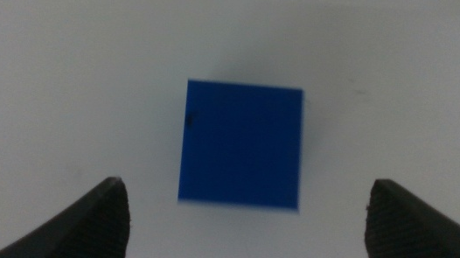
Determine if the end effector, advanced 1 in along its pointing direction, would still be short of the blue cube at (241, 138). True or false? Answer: True
